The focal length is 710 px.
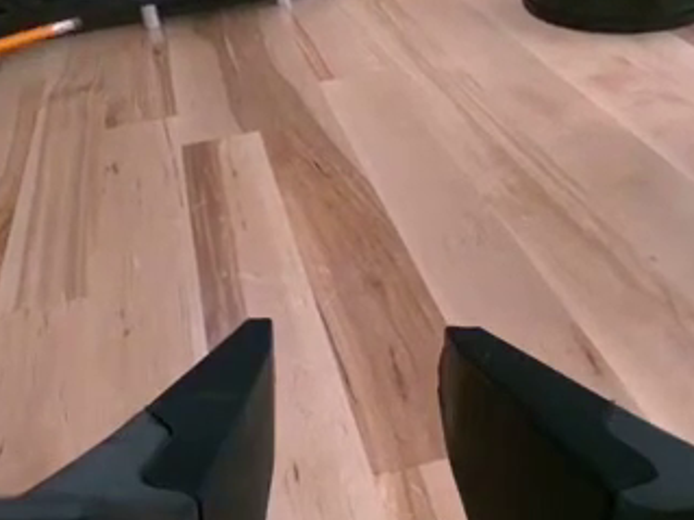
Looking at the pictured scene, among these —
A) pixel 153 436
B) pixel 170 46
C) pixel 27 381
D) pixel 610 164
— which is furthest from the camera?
pixel 170 46

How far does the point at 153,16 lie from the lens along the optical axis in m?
0.53

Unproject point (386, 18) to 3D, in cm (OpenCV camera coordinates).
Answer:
(2.8, -17.6, 51.2)

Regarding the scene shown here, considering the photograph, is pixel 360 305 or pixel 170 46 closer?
pixel 360 305

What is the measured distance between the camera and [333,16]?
0.53 metres

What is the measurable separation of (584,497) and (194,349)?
21.2cm

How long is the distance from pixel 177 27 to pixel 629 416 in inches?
20.76

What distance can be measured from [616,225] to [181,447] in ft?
0.89

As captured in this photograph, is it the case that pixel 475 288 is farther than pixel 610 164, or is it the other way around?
pixel 610 164

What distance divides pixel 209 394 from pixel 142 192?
0.954 ft

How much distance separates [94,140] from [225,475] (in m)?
0.37

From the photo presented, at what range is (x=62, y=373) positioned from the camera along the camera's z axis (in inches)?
10.09

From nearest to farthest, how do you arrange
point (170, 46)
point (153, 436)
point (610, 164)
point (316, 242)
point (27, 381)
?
point (153, 436), point (27, 381), point (316, 242), point (610, 164), point (170, 46)

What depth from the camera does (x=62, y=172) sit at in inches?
14.69

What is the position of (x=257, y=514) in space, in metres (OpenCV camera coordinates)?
(-0.011, 0.031, 0.088)

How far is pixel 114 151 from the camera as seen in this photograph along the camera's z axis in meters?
0.39

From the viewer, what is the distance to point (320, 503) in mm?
209

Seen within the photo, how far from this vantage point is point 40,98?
0.45 m

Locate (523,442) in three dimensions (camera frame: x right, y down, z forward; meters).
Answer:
(0.018, 0.019, 0.077)

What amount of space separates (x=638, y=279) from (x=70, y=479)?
0.25m

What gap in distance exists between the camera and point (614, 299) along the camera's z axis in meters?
0.27

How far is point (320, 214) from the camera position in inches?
12.82

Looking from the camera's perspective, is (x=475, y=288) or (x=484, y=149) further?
(x=484, y=149)
